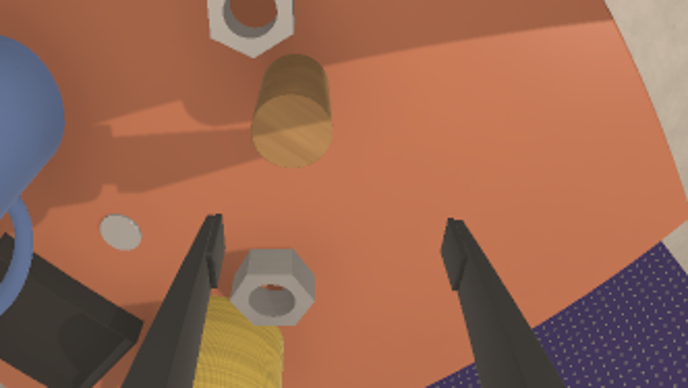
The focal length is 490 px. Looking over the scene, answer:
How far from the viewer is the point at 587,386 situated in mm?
438

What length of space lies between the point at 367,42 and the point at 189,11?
76mm

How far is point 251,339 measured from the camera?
0.261 m

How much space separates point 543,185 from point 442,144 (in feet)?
0.211

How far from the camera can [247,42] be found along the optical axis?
7.03 inches

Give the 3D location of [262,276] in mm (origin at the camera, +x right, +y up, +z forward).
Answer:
(-40, -41, 240)

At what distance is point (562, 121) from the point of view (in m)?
0.224

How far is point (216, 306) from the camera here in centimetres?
26.8

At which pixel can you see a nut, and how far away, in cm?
(241, 32), 18.2 cm

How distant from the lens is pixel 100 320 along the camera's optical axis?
10.28 inches

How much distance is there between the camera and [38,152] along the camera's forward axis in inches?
7.30

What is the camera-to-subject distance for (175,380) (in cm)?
9.3

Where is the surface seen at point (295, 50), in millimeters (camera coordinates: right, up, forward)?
(-20, 60, 199)

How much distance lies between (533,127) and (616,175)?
0.216 ft

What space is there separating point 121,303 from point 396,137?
7.64 inches

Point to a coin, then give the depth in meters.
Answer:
(121, 231), 0.244 meters

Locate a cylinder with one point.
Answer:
(293,113)
